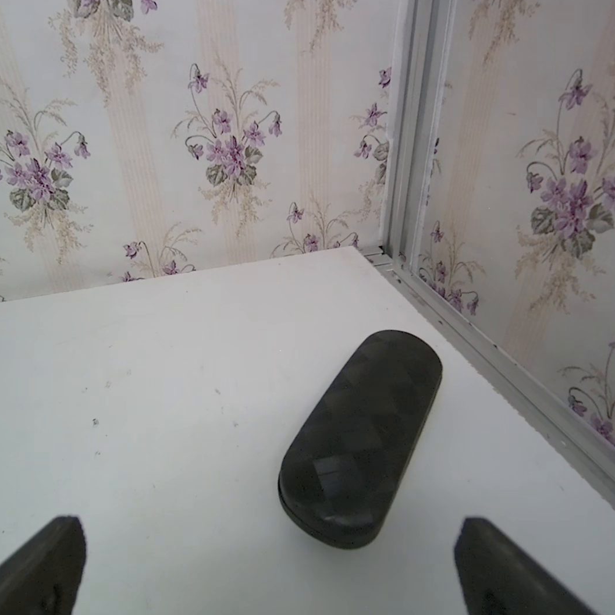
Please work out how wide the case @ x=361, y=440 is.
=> About 63 mm, judging by the image.
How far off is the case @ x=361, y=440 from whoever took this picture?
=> 222 mm.
